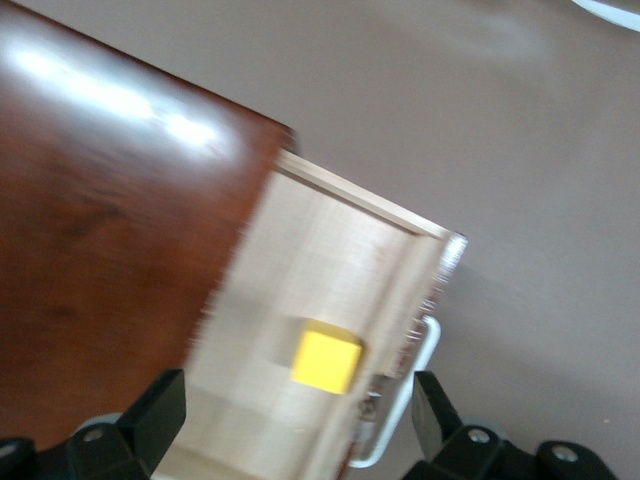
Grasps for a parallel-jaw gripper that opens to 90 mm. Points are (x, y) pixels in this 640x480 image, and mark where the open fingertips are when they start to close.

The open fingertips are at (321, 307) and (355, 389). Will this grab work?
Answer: No

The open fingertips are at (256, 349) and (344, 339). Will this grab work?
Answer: No

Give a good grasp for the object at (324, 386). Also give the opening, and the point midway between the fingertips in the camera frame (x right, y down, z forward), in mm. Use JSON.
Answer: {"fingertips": [[288, 341], [359, 362]], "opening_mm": 73, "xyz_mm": [1, 105, 379]}

